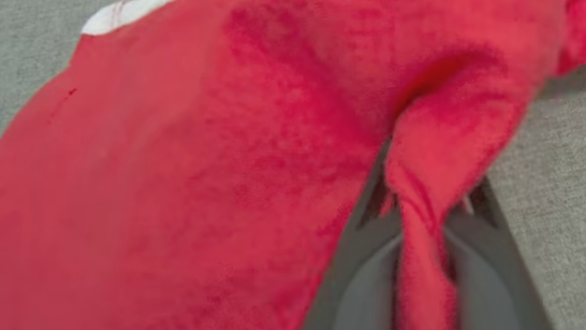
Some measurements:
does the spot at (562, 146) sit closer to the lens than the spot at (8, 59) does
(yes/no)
Yes.

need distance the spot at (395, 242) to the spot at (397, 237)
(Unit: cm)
0.1cm.

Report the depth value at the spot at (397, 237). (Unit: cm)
7.7cm.

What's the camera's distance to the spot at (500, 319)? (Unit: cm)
6.3cm.

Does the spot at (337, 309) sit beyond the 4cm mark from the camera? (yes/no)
Yes.

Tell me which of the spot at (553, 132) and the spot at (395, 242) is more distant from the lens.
The spot at (553, 132).

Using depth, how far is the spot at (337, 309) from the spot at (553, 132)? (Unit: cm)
12.3cm.

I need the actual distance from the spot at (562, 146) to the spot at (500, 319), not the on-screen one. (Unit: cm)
11.5cm.

